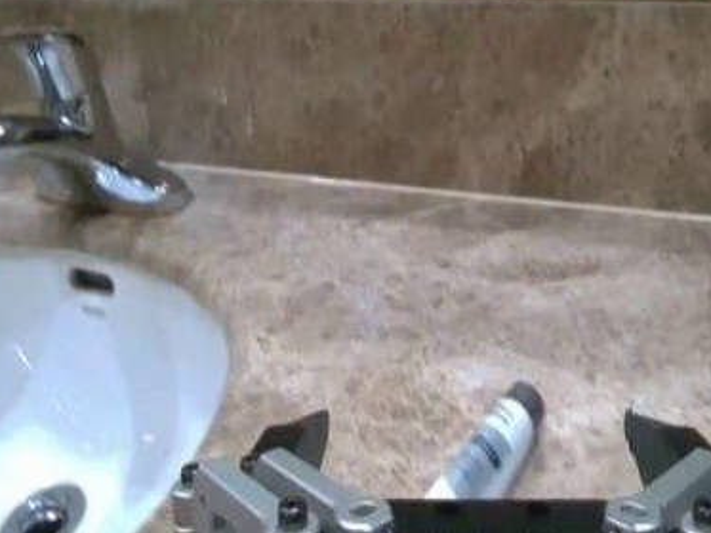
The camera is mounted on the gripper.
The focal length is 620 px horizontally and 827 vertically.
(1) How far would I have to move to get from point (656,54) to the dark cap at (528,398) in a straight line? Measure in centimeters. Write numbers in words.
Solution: Twenty-four centimetres
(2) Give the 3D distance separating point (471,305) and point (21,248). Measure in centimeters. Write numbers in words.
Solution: Forty centimetres
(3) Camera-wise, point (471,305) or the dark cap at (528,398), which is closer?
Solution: The dark cap at (528,398)
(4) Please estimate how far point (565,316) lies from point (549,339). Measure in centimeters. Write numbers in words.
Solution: Two centimetres
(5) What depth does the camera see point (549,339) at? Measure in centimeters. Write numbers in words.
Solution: Thirty-six centimetres
